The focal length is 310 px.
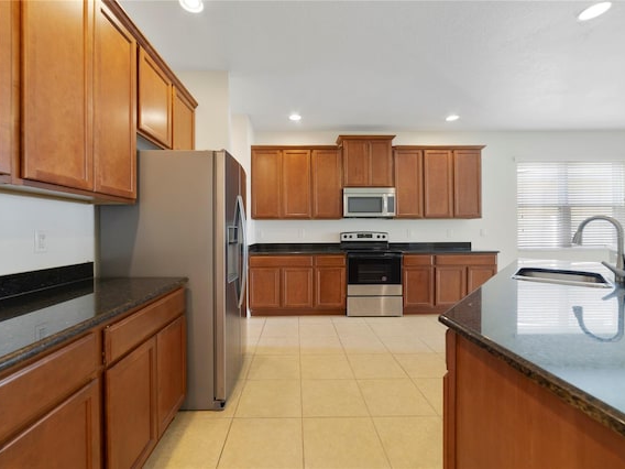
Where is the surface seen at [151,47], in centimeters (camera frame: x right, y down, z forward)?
(-108, -125, 203)

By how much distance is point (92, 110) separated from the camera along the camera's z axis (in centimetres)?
148

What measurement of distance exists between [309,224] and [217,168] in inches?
112

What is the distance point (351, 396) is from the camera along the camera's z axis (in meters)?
2.20

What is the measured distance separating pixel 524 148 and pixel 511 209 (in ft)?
3.23

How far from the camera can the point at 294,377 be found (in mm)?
2481

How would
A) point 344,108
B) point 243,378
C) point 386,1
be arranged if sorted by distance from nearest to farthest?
1. point 386,1
2. point 243,378
3. point 344,108

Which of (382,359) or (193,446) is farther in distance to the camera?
(382,359)

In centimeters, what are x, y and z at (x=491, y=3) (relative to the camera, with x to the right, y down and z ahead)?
(120, -155, 212)

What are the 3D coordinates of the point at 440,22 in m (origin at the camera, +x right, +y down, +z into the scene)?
(0.94, -1.55, 2.29)

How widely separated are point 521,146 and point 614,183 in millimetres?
1549

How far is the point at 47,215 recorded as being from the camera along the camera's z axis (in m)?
1.63

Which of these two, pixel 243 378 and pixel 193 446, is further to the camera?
pixel 243 378

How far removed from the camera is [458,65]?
2.92m

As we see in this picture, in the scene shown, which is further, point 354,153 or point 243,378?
point 354,153

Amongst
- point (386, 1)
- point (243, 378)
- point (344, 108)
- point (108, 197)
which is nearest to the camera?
point (108, 197)

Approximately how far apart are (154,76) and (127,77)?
0.36 metres

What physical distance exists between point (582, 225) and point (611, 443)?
1.57m

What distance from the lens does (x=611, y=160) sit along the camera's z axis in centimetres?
492

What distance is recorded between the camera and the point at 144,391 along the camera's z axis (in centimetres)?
144

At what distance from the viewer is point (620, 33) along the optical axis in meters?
2.51

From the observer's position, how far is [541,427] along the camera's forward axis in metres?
0.70

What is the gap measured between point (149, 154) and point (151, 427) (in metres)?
1.56
